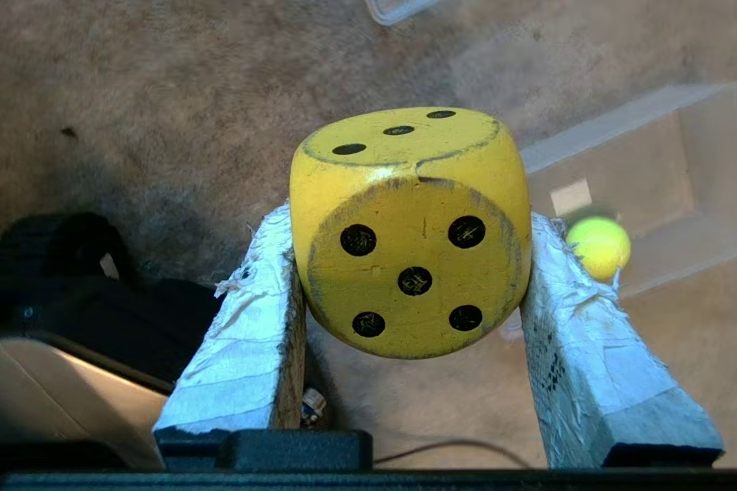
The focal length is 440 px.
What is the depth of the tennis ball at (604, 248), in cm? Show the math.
Real span: about 6.2 cm
Edge pixels: (583, 219), (619, 269)
Span in the image = sqrt((619 - 583)^2 + (269 - 219)^2) = 62 px
Depth = focal length * real span / span in the image = 440 * 6.2 / 62 = 44.0 cm
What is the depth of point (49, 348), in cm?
28.0
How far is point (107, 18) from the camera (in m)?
0.414
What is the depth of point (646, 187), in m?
0.484
